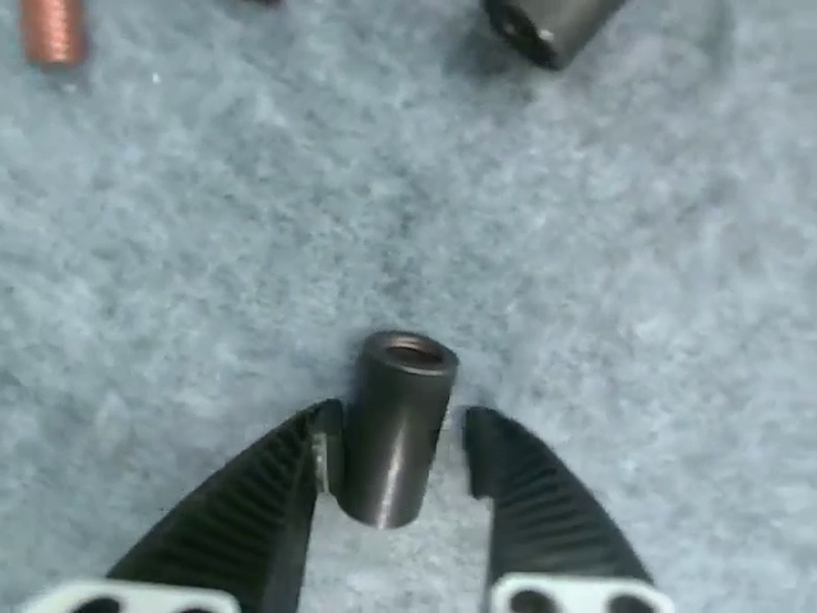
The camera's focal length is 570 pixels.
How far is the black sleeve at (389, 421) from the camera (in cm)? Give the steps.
True size ≈ 3.8 cm
Edge pixels: (362, 521), (414, 333)
Size in pixels = √((414 − 362)² + (521 − 333)²) = 195 px
Depth = focal length × true size ÷ size in pixels = 570 × 3.8 ÷ 195 = 11.1 cm
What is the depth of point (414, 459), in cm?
10.8
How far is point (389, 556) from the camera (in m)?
0.142
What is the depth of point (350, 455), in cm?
11.2
